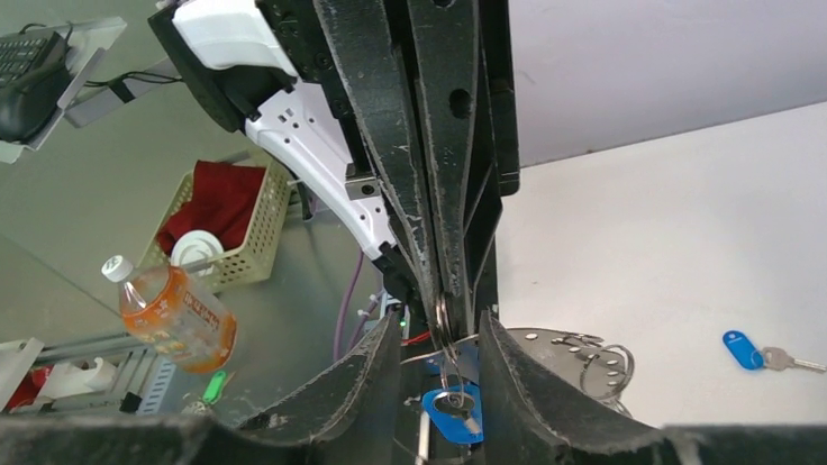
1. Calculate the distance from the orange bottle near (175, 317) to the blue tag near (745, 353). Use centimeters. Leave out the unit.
65.9
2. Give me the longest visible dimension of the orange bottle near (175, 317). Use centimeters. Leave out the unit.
19.9
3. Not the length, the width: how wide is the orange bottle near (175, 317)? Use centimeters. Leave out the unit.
9.6
